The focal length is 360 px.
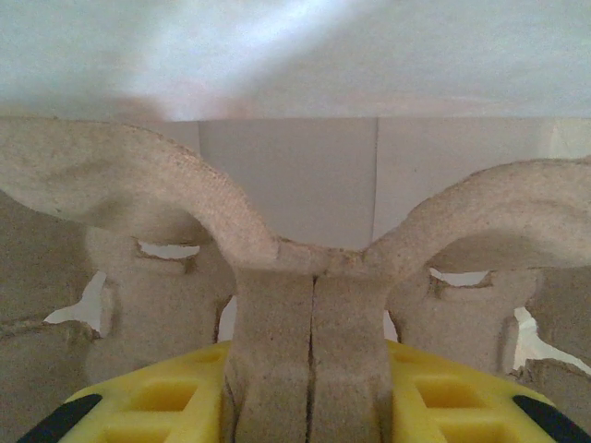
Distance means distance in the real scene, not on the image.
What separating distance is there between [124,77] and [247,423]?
5.17 inches

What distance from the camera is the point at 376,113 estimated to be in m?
0.144

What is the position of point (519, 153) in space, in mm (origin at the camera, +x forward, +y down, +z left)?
(151, -29, -92)

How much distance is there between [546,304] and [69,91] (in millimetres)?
184

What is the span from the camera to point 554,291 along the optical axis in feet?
0.362

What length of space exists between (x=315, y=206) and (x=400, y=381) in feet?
0.313

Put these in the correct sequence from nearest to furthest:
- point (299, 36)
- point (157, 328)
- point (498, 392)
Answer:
1. point (498, 392)
2. point (157, 328)
3. point (299, 36)

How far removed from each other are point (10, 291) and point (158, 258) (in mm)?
37

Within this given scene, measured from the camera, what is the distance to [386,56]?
5.46 inches

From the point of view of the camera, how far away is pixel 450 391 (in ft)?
0.229

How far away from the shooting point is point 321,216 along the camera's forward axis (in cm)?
15.5

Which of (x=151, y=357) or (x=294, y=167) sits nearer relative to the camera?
(x=151, y=357)

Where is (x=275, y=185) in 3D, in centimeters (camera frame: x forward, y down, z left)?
(15.1, -1.5, 1.0)

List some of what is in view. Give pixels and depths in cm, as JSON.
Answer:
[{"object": "pulp carrier", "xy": [138, 185], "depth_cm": 7.0}]

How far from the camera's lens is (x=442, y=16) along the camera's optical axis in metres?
0.135

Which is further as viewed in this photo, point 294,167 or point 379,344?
point 294,167

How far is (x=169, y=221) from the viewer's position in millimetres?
86

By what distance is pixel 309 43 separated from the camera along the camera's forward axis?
0.447 ft
